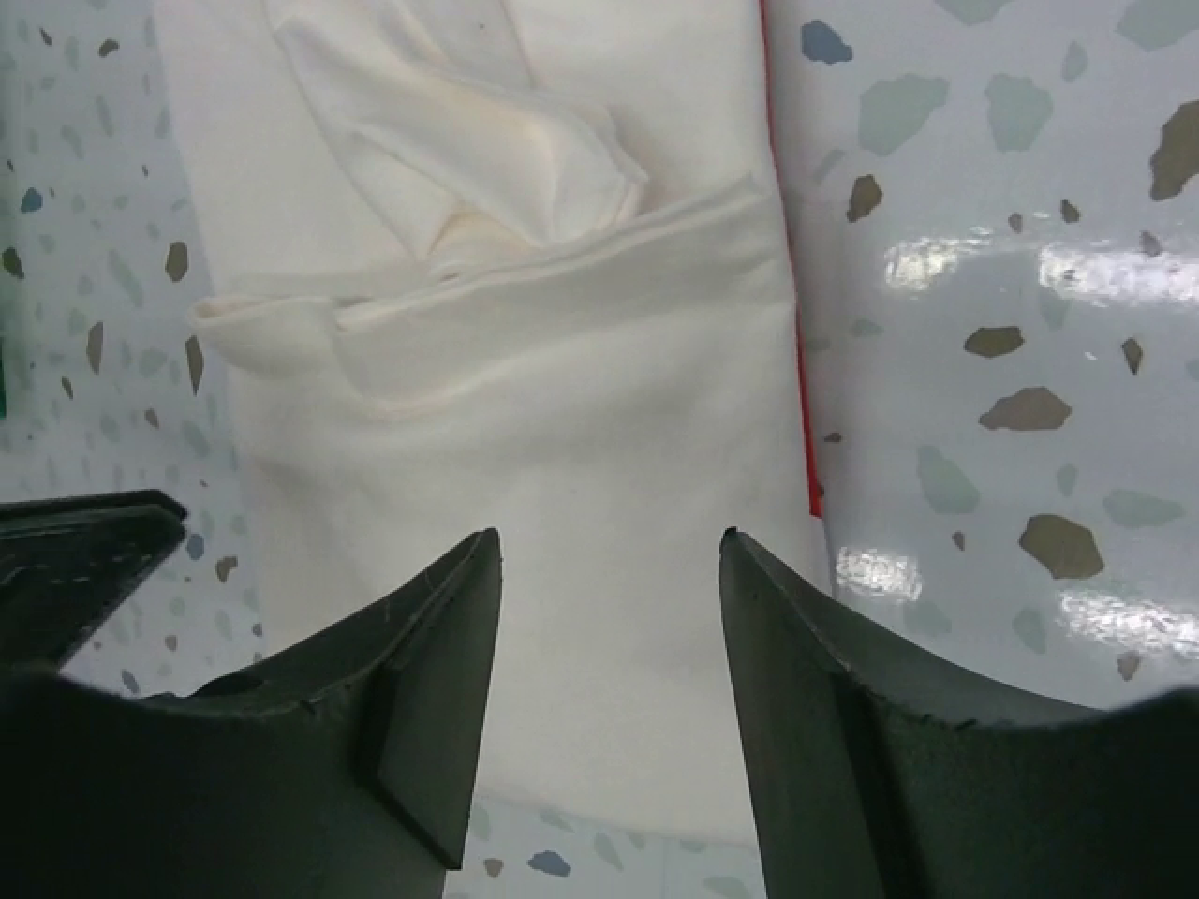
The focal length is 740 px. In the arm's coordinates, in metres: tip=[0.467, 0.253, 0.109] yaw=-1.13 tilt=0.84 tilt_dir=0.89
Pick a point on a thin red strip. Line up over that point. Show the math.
Thin red strip: at (808, 435)
Going straight down, the gripper lands at: (738, 480)
Error right in the picture: about 0.021 m
Error up in the picture: about 0.016 m
Picture right, in the arm's axes = (cos(yaw), sin(yaw)) = (cos(-1.13), sin(-1.13)) = (0.427, -0.904)
Picture up, in the arm's axes = (-sin(yaw), cos(yaw)) = (0.904, 0.427)
Move = error right * picture right + error up * picture up = 0.021 * (0.427, -0.904) + 0.016 * (0.904, 0.427) = (0.023, -0.012) m
New position = tip + move = (0.467, 0.253) + (0.023, -0.012) = (0.490, 0.241) m
Length of the move = sqrt(0.023^2 + (-0.012)^2) = 0.026 m
Lined up to begin with (within 0.02 m)? 0.026 >= 0.02, so no
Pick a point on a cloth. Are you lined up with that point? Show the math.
Cloth: at (562, 412)
Going straight down, the gripper lands at: (738, 480)
Error right in the picture: about -0.061 m
Error up in the picture: about 0.020 m
Picture right, in the arm's axes = (cos(yaw), sin(yaw)) = (cos(-1.13), sin(-1.13)) = (0.427, -0.904)
Picture up, in the arm's axes = (-sin(yaw), cos(yaw)) = (0.904, 0.427)
Move = error right * picture right + error up * picture up = -0.061 * (0.427, -0.904) + 0.020 * (0.904, 0.427) = (-0.008, 0.064) m
New position = tip + move = (0.467, 0.253) + (-0.008, 0.064) = (0.459, 0.317) m
Length of the move = sqrt((-0.008)^2 + 0.064^2) = 0.064 m
Lined up (within 0.02 m)? 0.064 >= 0.02, so no
